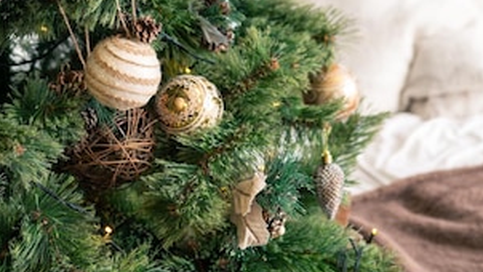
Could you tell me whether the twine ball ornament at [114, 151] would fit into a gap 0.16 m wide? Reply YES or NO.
YES
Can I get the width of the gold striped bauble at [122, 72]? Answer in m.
Approx. 0.07 m
